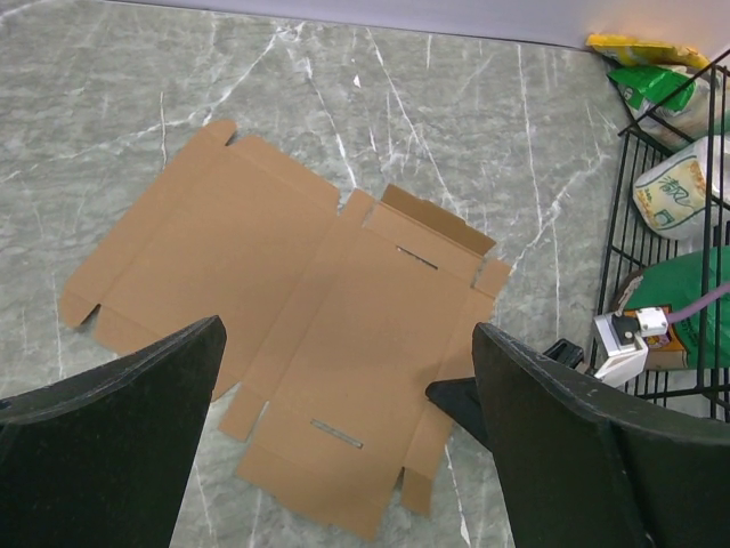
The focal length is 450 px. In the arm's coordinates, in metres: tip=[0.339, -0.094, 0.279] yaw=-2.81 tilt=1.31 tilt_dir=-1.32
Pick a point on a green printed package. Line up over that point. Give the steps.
Green printed package: pixel (670, 284)
Spot straight below the gripper: (265, 415)
Offset right in the picture: about 0.376 m
Offset up in the picture: about 0.132 m
Picture right, in the arm's axes = (cos(yaw), sin(yaw)) = (cos(-2.81), sin(-2.81)) = (-0.946, -0.326)
Picture up, in the arm's axes = (-sin(yaw), cos(yaw)) = (0.326, -0.946)
Move = offset right * picture right + offset up * picture up = 0.376 * (-0.946, -0.326) + 0.132 * (0.326, -0.946) = (-0.313, -0.247) m
Target = tip + move = (0.339, -0.094) + (-0.313, -0.247) = (0.026, -0.341) m
Distance to move = sqrt((-0.313)^2 + (-0.247)^2) = 0.399 m
Lined up before the move (within 0.02 m)? 0.399 >= 0.02, so no
